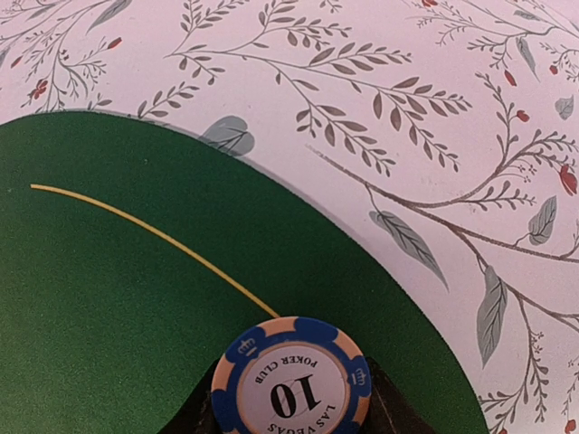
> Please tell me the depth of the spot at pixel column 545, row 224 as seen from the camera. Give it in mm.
109 millimetres
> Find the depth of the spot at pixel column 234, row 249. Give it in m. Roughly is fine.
0.10 metres
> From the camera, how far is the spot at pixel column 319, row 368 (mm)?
67 millimetres
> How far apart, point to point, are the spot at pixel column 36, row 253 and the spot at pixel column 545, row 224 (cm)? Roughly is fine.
23 centimetres
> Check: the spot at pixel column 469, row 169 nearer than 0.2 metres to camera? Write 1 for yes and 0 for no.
1
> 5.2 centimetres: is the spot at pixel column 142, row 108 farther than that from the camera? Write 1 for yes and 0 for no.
1
